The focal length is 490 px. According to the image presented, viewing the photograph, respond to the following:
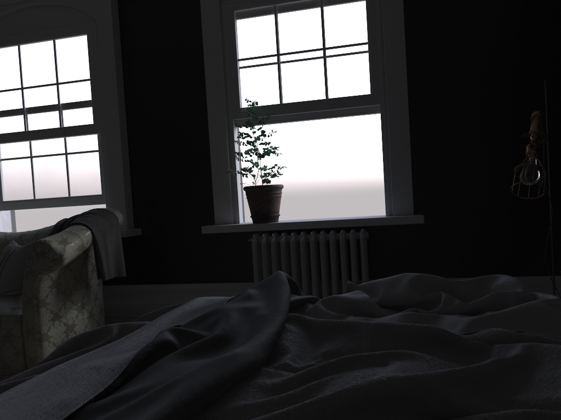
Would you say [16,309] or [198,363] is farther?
[16,309]

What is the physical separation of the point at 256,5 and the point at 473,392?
424 centimetres

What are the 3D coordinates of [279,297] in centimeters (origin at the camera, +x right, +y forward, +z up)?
(0, 170, -27)

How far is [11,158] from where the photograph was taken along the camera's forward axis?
5249 mm

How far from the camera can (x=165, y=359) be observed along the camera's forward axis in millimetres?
1252

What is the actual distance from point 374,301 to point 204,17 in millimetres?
3715

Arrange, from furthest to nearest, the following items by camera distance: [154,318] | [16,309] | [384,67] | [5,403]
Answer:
[384,67], [16,309], [154,318], [5,403]

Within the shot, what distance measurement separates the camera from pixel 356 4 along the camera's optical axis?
169 inches

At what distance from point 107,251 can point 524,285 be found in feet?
9.90

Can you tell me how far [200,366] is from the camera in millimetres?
1084

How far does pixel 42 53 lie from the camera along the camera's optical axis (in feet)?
16.5

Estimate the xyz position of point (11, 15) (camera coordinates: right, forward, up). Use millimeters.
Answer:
(-2817, 5092, 2149)

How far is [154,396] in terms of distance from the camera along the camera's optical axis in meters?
0.99

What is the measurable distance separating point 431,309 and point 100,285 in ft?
10.5

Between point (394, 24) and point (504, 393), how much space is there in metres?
3.81

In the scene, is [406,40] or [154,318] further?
[406,40]

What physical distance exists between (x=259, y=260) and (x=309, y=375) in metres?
3.29

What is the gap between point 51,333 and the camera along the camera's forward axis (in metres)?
3.44

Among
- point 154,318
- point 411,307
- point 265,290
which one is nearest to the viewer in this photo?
point 411,307

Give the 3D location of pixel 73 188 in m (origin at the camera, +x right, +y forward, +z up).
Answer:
(-2.18, 5.10, 0.32)

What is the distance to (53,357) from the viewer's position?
1554 millimetres

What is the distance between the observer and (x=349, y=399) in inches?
36.3
